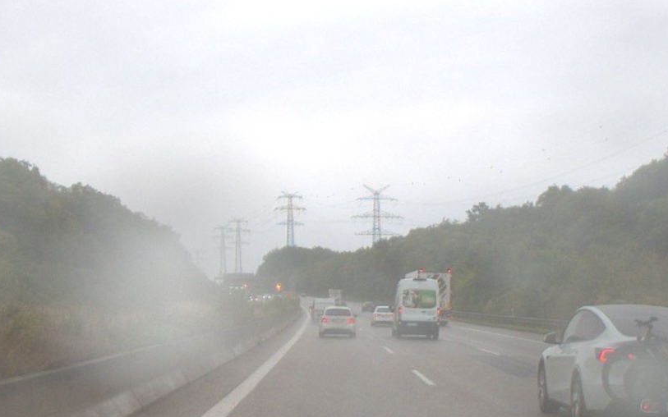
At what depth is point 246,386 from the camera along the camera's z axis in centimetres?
2579

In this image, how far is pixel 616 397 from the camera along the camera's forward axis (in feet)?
49.8

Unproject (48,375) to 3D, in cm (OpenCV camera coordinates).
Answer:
(-289, 161, 1342)

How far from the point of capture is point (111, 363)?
16829 millimetres

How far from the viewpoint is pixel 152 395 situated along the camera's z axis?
64.6 ft

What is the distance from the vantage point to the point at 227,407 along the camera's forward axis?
2009 centimetres

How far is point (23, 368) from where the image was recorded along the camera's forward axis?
13007 millimetres

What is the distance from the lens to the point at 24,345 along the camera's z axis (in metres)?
14.4

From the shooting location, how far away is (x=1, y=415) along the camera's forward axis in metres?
11.2

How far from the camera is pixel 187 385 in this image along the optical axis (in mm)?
23817
